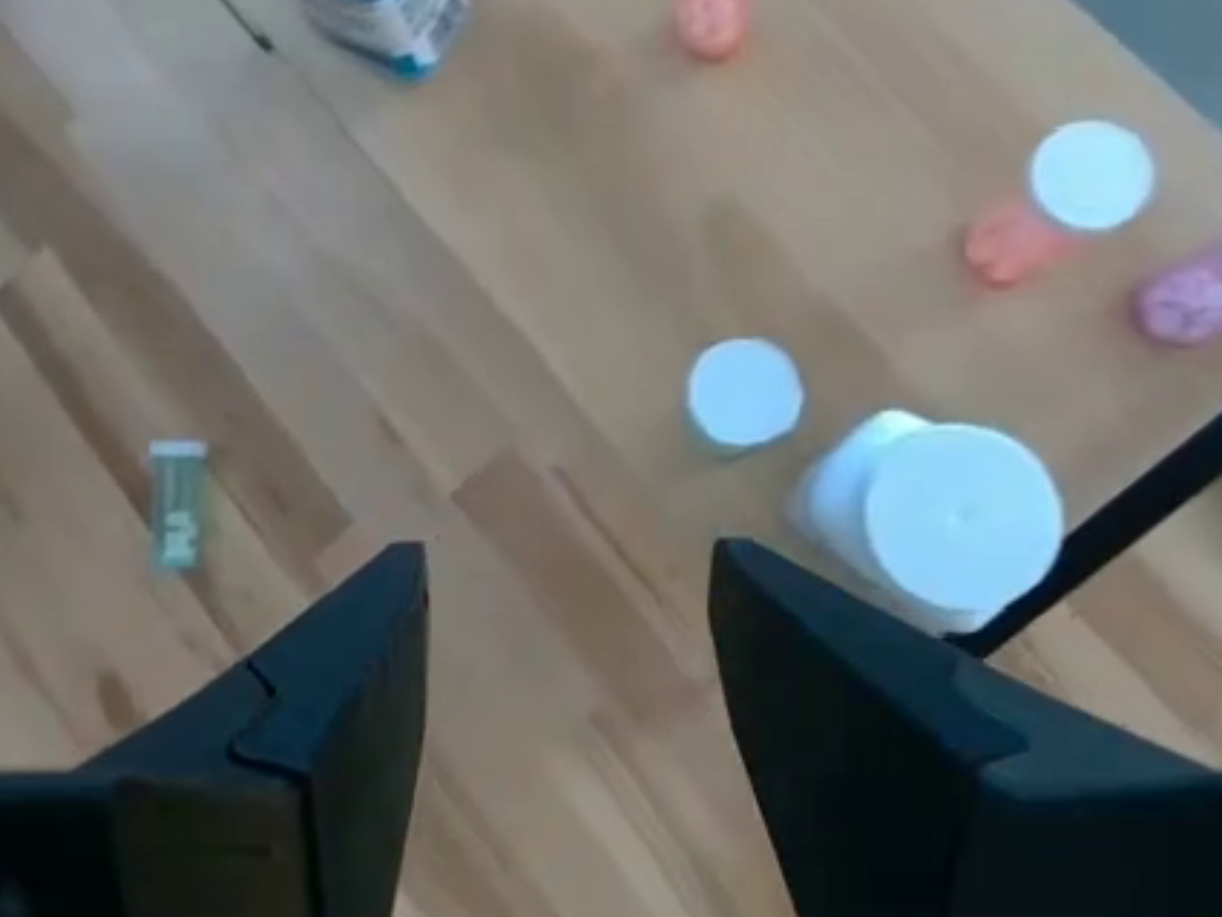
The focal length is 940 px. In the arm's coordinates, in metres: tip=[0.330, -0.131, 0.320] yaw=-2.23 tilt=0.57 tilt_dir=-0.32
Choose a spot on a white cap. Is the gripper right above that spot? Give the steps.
White cap: at (1094, 168)
Where the gripper would land: (668, 580)
Offset right in the image ≈ 0.108 m
Offset up in the image ≈ 0.096 m
Image right, in the arm's axes = (cos(yaw), sin(yaw)) = (cos(-2.23), sin(-2.23)) = (-0.612, -0.790)
Image up, in the arm's axes = (-sin(yaw), cos(yaw)) = (0.790, -0.612)
Move = offset right · image right + offset up · image up = 0.108 · (-0.612, -0.790) + 0.096 · (0.790, -0.612) = (0.010, -0.144) m
Goal = tip + move = (0.330, -0.131) + (0.010, -0.144) = (0.340, -0.275) m
Length of the move = √(0.010² + (-0.144)²) = 0.144 m
Lined up (within 0.02 m)? 0.144 ≥ 0.02, so no
